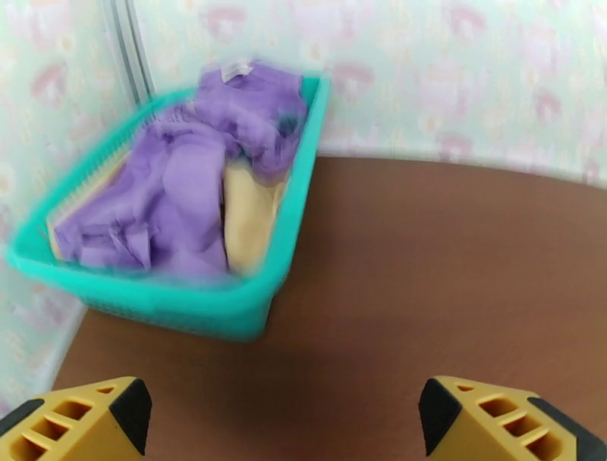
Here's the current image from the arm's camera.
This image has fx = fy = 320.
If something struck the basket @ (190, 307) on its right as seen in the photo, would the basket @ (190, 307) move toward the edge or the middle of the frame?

The edge.

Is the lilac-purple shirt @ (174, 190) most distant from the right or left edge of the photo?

Right.

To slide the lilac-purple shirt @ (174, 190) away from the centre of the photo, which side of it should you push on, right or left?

Right.

